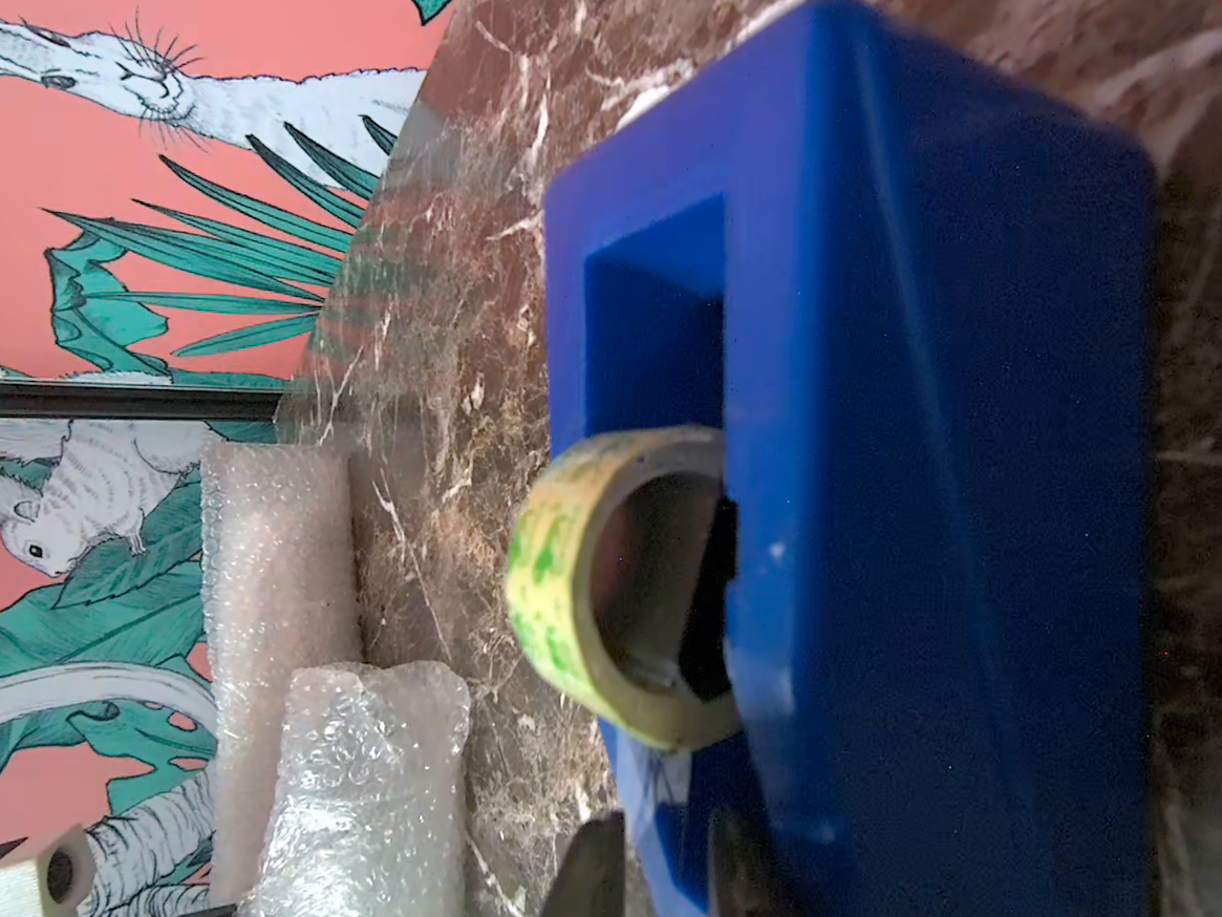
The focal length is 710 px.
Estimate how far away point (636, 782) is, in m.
0.105
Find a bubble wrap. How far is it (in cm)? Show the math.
Location: (356, 901)
Edge pixels: (263, 862), (461, 865)
Apparent size = √((461 − 263)² + (865 − 862)²) = 198 px
True size ≈ 8.4 cm
Depth = focal length × true size ÷ apparent size = 710 × 8.4 ÷ 198 = 30.1 cm
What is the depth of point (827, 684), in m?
0.068
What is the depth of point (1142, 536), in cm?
9.6
